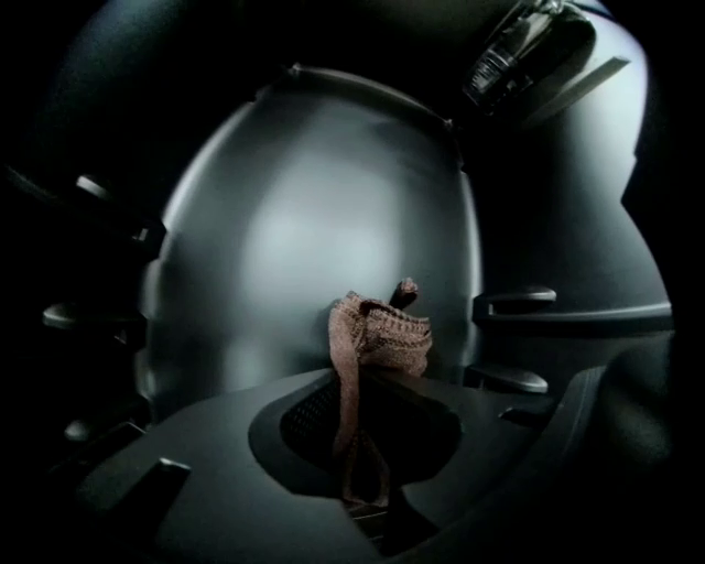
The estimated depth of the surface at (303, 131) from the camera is 5.3 inches.
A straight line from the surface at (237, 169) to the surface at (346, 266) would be 5.2 inches long.
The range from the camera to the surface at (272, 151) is 4.9 inches.
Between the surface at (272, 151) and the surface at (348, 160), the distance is 2.9 inches.
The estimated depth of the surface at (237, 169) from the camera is 4.5 inches.
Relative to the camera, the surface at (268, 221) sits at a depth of 4.6 inches.
